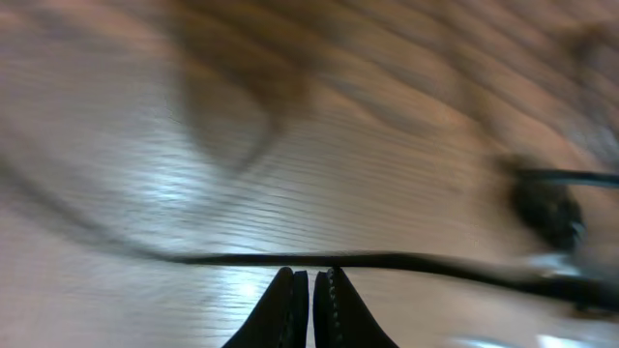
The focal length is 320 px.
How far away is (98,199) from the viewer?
129mm

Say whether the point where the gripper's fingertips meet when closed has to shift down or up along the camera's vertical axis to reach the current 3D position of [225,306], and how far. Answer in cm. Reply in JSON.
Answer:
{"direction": "down", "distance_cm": 3.6}

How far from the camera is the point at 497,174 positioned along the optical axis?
17.5cm

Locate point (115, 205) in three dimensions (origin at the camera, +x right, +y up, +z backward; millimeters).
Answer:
(-83, -13, -132)

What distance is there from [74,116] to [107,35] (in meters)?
0.033

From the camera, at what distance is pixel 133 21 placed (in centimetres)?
11.1

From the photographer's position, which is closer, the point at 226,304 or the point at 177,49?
the point at 177,49

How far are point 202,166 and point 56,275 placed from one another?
0.266 ft

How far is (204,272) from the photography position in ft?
0.504

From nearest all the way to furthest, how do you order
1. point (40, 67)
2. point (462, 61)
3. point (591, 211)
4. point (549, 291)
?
1. point (40, 67)
2. point (462, 61)
3. point (591, 211)
4. point (549, 291)

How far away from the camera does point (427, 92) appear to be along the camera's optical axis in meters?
0.147

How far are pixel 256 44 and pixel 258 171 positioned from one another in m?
0.053

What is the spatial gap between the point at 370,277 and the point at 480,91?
115 millimetres

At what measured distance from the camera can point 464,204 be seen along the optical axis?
0.581 feet

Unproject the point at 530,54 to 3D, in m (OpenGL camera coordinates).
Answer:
(0.107, 0.059, -0.152)

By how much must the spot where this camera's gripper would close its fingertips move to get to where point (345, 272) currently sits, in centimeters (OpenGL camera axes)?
(2.0, -2.1, -7.9)

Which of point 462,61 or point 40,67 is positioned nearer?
point 40,67

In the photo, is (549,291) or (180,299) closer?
(180,299)

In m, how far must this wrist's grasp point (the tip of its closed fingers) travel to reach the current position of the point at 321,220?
0.065

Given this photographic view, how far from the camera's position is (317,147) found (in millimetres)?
144

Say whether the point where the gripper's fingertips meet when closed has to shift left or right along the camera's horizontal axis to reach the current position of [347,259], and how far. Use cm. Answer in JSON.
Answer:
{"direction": "right", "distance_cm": 2.0}

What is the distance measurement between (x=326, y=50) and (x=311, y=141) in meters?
0.039

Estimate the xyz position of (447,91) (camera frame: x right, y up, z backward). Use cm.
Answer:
(6.5, 4.0, -14.9)

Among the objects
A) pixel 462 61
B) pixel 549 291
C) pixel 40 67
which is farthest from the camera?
pixel 549 291

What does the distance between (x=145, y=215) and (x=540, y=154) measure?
0.685 feet

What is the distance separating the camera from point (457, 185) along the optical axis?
17.1 centimetres

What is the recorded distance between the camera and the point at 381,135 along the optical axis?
0.490 ft
